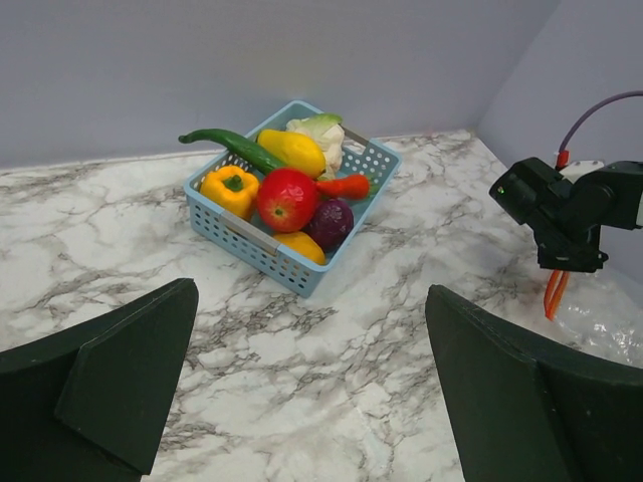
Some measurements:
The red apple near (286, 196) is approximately 7 centimetres in width.
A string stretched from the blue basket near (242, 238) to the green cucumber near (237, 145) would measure 13 centimetres.
